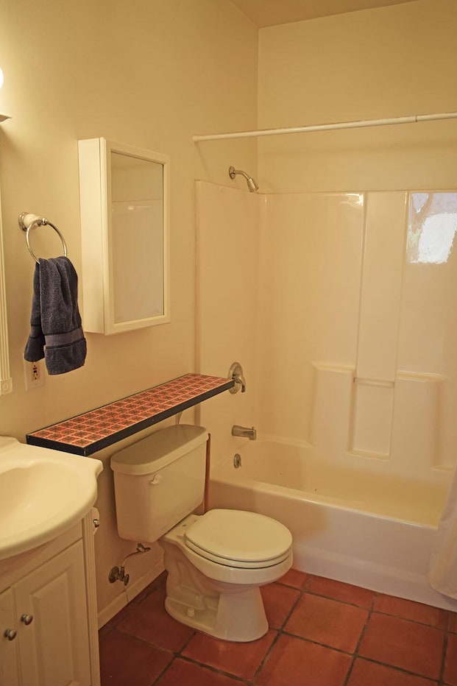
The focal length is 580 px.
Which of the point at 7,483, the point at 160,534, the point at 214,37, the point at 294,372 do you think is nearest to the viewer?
the point at 7,483

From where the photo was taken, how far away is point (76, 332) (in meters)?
1.78

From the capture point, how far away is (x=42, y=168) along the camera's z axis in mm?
1799

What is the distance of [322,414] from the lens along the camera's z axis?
322cm

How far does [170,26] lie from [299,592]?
8.08 ft

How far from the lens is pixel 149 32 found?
225 centimetres

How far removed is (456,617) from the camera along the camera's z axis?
236cm

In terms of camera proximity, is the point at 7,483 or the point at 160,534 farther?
the point at 160,534

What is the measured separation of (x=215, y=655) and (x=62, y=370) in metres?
1.25

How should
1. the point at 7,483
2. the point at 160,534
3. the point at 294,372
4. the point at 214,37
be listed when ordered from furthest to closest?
the point at 294,372
the point at 214,37
the point at 160,534
the point at 7,483

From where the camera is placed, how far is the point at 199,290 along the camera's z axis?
8.90 ft

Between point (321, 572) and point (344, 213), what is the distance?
5.93ft

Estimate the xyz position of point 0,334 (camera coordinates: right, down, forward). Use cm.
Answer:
(-66, -2, 166)

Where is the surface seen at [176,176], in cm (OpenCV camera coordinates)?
(-22, -72, 251)

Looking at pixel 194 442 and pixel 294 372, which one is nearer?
pixel 194 442

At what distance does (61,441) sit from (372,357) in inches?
73.1

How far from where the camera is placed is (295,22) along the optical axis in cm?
310

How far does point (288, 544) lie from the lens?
2.17 meters

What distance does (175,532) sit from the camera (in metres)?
2.28

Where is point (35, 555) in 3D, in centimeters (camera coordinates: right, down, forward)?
(-48, 53, 143)

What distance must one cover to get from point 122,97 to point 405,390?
1964mm

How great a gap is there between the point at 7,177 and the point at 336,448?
7.35ft
